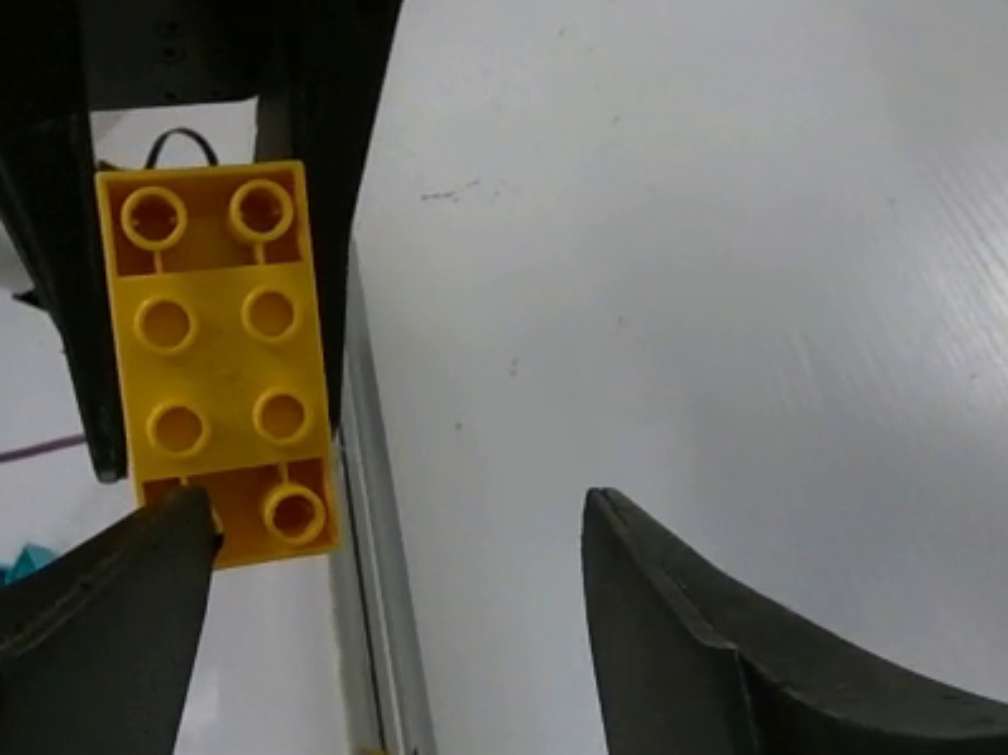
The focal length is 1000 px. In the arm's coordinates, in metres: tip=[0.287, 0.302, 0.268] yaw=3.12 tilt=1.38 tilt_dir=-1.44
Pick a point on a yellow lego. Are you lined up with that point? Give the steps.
Yellow lego: at (210, 253)
Spot straight below the gripper: (885, 704)
Gap right in the picture ~ -0.016 m
Gap up in the picture ~ 0.037 m
Picture right, in the arm's axes = (cos(yaw), sin(yaw)) = (cos(3.12), sin(3.12)) = (-1.000, 0.022)
Picture up, in the arm's axes = (-sin(yaw), cos(yaw)) = (-0.022, -1.000)
Move = gap right * picture right + gap up * picture up = -0.016 * (-1.000, 0.022) + 0.037 * (-0.022, -1.000) = (0.015, -0.037) m
Goal = tip + move = (0.287, 0.302) + (0.015, -0.037) = (0.302, 0.265) m
Length of the move = sqrt(0.015**2 + (-0.037)**2) = 0.040 m
Lined up (within 0.02 m)? 0.040 >= 0.02, so no
